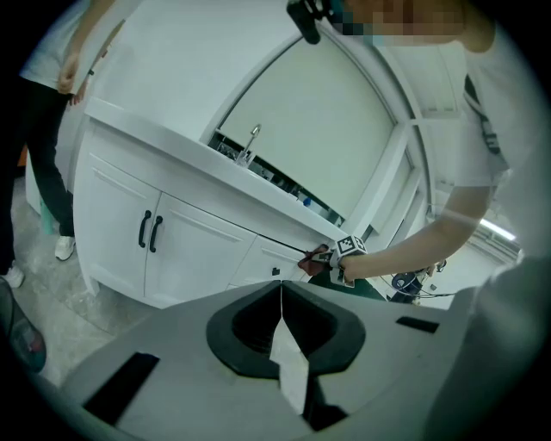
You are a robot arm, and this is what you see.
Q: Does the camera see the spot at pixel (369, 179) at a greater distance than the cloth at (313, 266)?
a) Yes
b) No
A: a
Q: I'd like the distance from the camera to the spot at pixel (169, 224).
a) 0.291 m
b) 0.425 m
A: a
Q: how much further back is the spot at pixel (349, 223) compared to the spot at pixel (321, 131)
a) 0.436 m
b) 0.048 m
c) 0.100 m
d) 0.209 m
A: a
